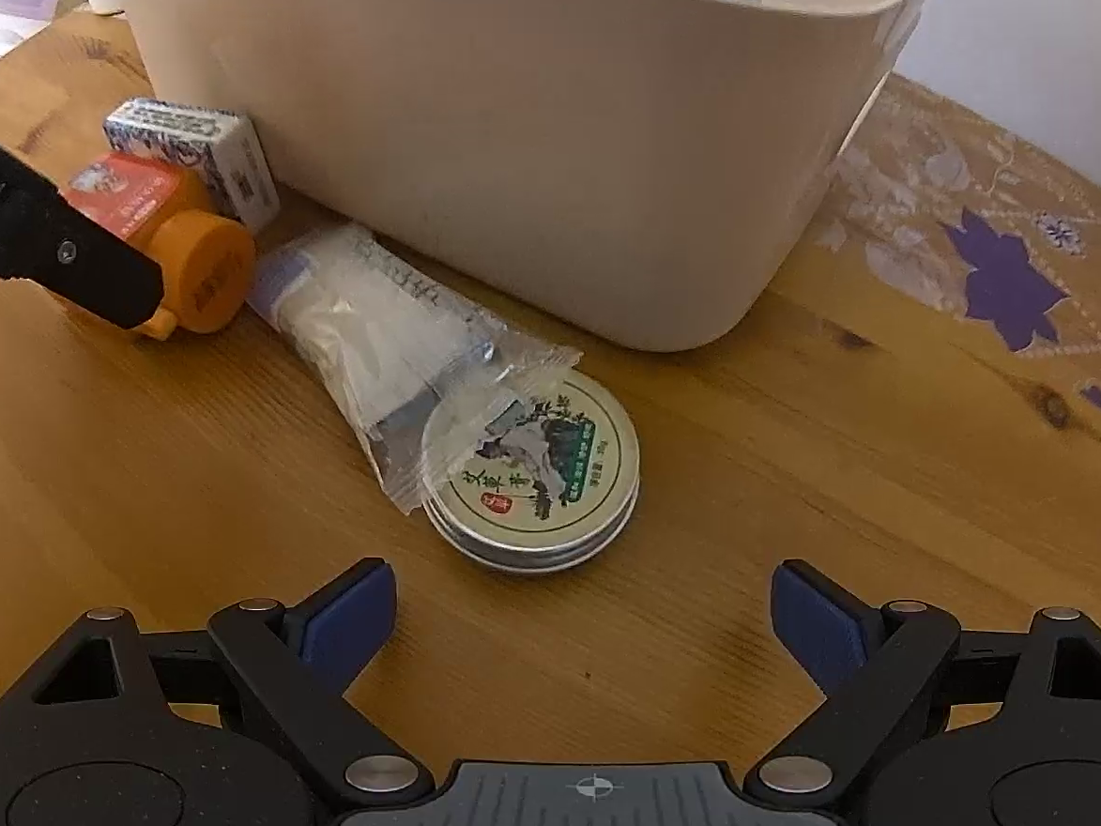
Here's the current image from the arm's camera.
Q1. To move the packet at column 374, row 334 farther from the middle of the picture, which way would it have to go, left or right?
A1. left

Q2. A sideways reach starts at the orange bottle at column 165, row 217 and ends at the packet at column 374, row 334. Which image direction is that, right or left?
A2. right

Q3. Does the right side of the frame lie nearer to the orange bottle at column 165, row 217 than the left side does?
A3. no

